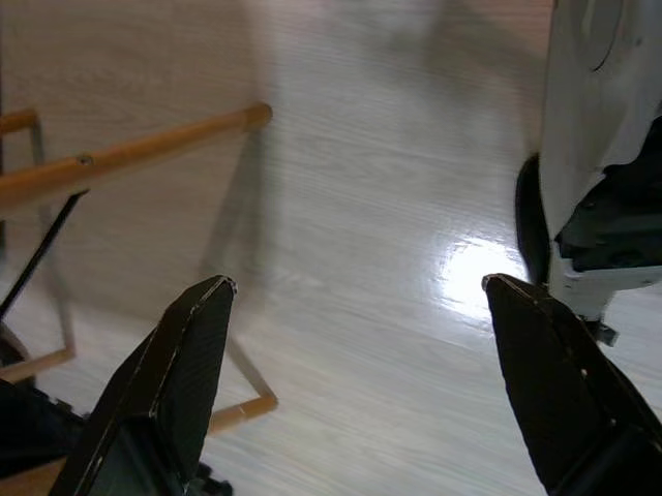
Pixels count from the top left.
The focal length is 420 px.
1. need distance the pale wooden floor seen at (352, 207) to the spot at pixel (438, 458)
(in metres) Roughly is fine. Reply in plain English.
Measured in 3D, the distance from the pale wooden floor seen at (352, 207) to the spot at pixel (438, 458) is 0.34 m.
2. From the viewpoint of this shot, is the wooden chair leg seen at (136, 155) under 0.17 m away? Yes or no?
No
3. How far off is the pale wooden floor seen at (352, 207) from whoever took this picture (metres)? Roughly is fine. Reply in plain English.
The camera is separated from the pale wooden floor seen at (352, 207) by 0.51 m.
4. How far is the wooden chair leg seen at (136, 155) away from the spot at pixel (593, 396) (metres)? Roughly is fine. Reply in plain English.
Straight-line distance, the wooden chair leg seen at (136, 155) to the spot at pixel (593, 396): 0.38 m.
5. Report the depth value at the spot at pixel (437, 348). (in metres) Roughly is fine. Reply in plain English.
The camera sees the spot at pixel (437, 348) at a depth of 0.52 m.
6. Which lies at the greater depth: the spot at pixel (499, 116) or the spot at pixel (49, 400)? Reply in plain English.
Of the spot at pixel (499, 116) and the spot at pixel (49, 400), the more distant from the viewpoint is the spot at pixel (49, 400).
7. the depth at the spot at pixel (335, 132) (metres)? Roughly is fine. Reply in plain English.
The spot at pixel (335, 132) sits 0.49 m from the camera.
